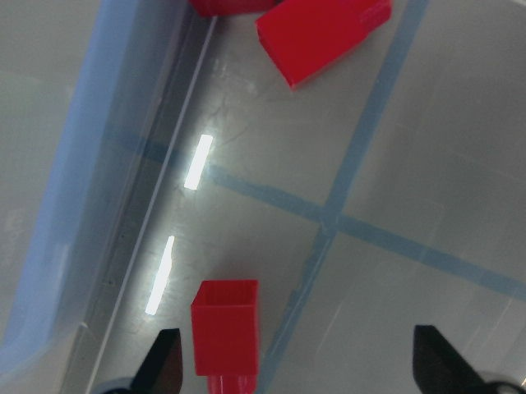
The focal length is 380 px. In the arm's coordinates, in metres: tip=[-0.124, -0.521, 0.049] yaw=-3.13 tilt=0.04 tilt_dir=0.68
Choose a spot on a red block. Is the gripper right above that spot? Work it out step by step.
Red block: pixel (225, 324)
Spot straight below the gripper: (291, 288)
Offset right in the image: about -0.032 m
Offset up in the image: about -0.003 m
Image right, in the arm's axes = (cos(yaw), sin(yaw)) = (cos(-3.13), sin(-3.13)) = (-1.000, -0.012)
Image up, in the arm's axes = (-sin(yaw), cos(yaw)) = (0.012, -1.000)
Move = offset right * image right + offset up * image up = -0.032 * (-1.000, -0.012) + (-0.003) * (0.012, -1.000) = (0.032, 0.003) m
Target = tip + move = (-0.124, -0.521) + (0.032, 0.003) = (-0.092, -0.518) m
Length of the move = sqrt(0.032^2 + 0.003^2) = 0.032 m
Lined up (within 0.02 m)? 0.032 >= 0.02, so no
